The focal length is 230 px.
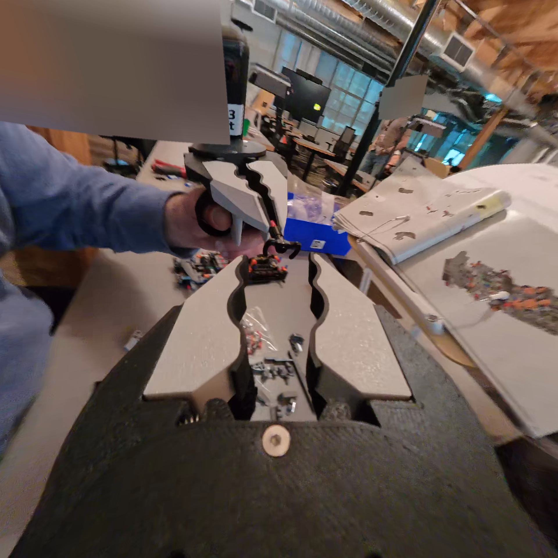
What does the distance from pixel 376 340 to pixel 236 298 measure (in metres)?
0.056

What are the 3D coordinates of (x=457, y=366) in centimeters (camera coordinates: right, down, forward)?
(40.8, 20.0, 53.5)

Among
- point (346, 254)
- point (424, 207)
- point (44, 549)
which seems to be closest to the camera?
point (44, 549)

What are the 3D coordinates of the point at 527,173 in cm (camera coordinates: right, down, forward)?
(46.8, -20.0, 44.1)

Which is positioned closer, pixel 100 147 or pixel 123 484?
pixel 123 484

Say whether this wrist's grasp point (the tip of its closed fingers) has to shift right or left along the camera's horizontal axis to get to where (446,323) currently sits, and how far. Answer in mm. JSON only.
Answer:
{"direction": "right", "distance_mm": 221}

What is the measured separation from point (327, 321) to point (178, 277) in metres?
0.418

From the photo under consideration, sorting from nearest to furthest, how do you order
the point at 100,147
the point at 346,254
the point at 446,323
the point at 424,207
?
the point at 446,323
the point at 424,207
the point at 346,254
the point at 100,147

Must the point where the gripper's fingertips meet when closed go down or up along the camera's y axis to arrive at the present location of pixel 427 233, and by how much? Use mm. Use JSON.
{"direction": "up", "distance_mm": 58}

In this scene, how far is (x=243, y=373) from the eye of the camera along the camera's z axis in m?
0.075

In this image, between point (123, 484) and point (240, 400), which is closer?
point (123, 484)

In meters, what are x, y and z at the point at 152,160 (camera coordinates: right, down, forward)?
(-0.496, -0.464, 0.916)

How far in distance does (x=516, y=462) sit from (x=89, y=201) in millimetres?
735

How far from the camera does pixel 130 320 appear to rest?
1.201 feet

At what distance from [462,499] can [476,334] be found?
1.081 ft

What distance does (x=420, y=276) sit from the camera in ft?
1.187

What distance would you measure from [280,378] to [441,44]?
6313mm

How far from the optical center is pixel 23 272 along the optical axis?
2.355 feet

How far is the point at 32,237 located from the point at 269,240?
418 millimetres

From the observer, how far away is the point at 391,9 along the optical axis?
3650 millimetres

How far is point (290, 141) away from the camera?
4.617 meters

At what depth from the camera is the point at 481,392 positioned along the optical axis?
1.616 ft

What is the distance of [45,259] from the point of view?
2.313ft

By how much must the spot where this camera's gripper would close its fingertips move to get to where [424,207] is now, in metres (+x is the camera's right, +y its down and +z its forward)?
(0.265, -0.116, 0.275)

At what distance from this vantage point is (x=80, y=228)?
0.357 m

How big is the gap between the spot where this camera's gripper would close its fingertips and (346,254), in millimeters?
701

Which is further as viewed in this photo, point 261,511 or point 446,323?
point 446,323
